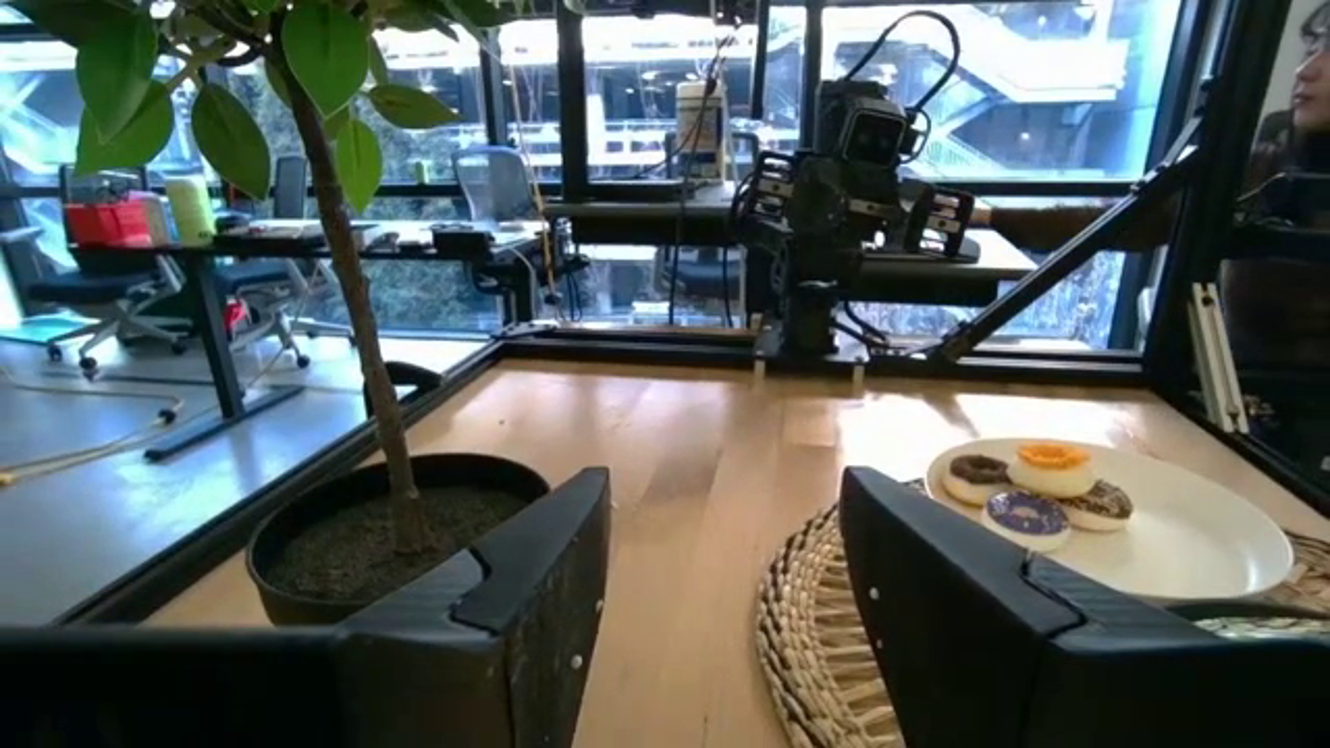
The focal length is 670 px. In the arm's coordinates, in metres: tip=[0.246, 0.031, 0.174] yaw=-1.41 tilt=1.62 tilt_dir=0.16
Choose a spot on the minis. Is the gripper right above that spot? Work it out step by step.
Minis: at (1050, 462)
Going straight down, the gripper lands: below the image
Offset right in the image: about 0.235 m
Offset up in the image: about 0.294 m
Image right, in the arm's axes = (cos(yaw), sin(yaw)) = (cos(-1.41), sin(-1.41)) = (0.160, -0.987)
Image up, in the arm's axes = (-sin(yaw), cos(yaw)) = (0.987, 0.160)
Move = offset right * image right + offset up * image up = 0.235 * (0.160, -0.987) + 0.294 * (0.987, 0.160) = (0.328, -0.185) m
Target = tip + move = (0.246, 0.031) + (0.328, -0.185) = (0.574, -0.154) m
Distance to move = sqrt(0.328^2 + (-0.185)^2) = 0.377 m
Lined up (within 0.02 m)? 0.377 >= 0.02, so no
